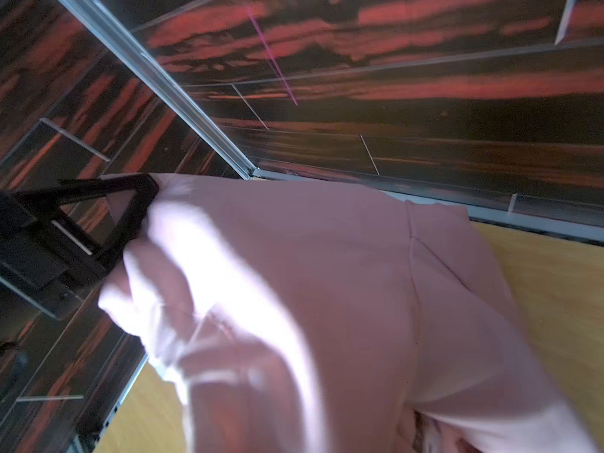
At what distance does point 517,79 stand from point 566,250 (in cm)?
25.5

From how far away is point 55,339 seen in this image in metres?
0.591

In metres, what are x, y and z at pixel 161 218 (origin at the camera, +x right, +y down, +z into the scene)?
(-0.103, -0.006, 0.201)

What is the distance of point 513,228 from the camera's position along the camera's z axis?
38.1 cm

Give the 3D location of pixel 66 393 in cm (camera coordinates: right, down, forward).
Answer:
(-51.5, 34.5, 62.7)

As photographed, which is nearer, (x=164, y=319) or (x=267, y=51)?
(x=164, y=319)

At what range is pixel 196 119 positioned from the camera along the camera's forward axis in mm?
675

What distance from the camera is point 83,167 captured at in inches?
22.14

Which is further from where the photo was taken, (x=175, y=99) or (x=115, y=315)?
(x=175, y=99)

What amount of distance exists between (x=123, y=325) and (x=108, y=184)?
0.098m

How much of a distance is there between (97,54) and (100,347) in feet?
1.953

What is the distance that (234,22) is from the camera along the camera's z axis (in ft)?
1.135

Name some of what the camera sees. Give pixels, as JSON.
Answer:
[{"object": "jacket", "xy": [313, 293]}]

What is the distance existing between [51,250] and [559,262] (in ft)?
1.746

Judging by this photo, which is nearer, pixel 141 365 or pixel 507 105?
pixel 507 105

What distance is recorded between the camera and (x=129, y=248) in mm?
197

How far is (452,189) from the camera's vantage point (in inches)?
16.23

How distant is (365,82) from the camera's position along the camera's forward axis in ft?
1.040
